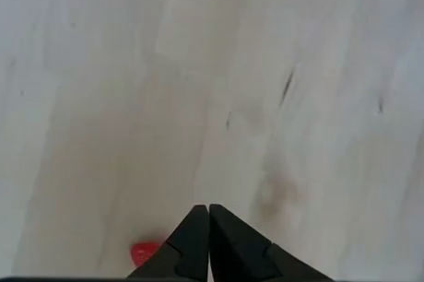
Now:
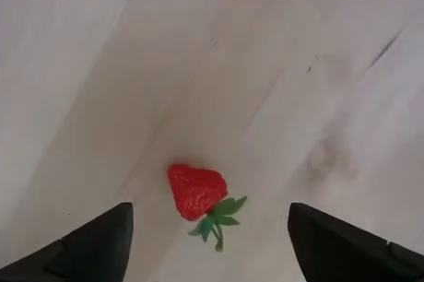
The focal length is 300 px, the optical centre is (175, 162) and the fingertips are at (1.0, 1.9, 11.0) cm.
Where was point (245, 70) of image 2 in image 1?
[171, 139]
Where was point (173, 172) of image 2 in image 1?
[136, 252]
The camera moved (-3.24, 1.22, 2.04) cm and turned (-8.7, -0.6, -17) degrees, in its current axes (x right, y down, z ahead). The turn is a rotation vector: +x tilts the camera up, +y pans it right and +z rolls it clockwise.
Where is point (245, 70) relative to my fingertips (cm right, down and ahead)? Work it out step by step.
Match in image 1: (171, 139)
Lens distortion: small
Corrected for the turn = (171, 139) rotated by (8.7, 0.6, 17) degrees = (188, 93)
Shift in x = 188 − 245 = -57 px
Pixels from centre = 188 − 175 = 13 px
Depth = (focal length × move right − pixels from centre × move ahead) ÷ shift = (300 × (-3.24) − 13 × 2.04) ÷ (-57) = (-972 − 26.52) ÷ (-57) = -998.52 ÷ (-57) = 17.5 cm
Right of the camera = (x − centre x) × depth ÷ focal length = (245 − 175) × 17.5 ÷ 300 = 4.1 cm
Down from the camera = (y − centre y) × depth ÷ focal length = (70 − 162) × 17.5 ÷ 300 = -5.4 cm
From the fingertips = (right, down, depth) − fingertips = (4.1, -5.4, 17.5) − (1.0, 1.9, 11.0) = (3.1, -7.3, 6.5) cm
Between the fingers? no
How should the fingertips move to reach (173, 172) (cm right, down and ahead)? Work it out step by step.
Match in image 1: (136, 252)
Lens distortion: small
Corrected for the turn = (136, 252) rotated by (8.7, 0.6, 17) degrees = (123, 190)
Shift in x = 123 − 173 = -50 px
Pixels from centre = 123 − 175 = -52 px
Depth = (focal length × move right − pixels from centre × move ahead) ÷ shift = (300 × (-3.24) − (-52) × 2.04) ÷ (-50) = (-972 − (-106.08)) ÷ (-50) = -865.92 ÷ (-50) = 17.3 cm
Right of the camera = (x − centre x) × depth ÷ focal length = (173 − 175) × 17.3 ÷ 300 = -0.1 cm
Down from the camera = (y − centre y) × depth ÷ focal length = (172 − 162) × 17.3 ÷ 300 = 0.6 cm
From the fingertips = (right, down, depth) − fingertips = (-0.1, 0.6, 17.3) − (1.0, 1.9, 11.0) = (-1.1, -1.3, 6.3) cm
Between the fingers? no
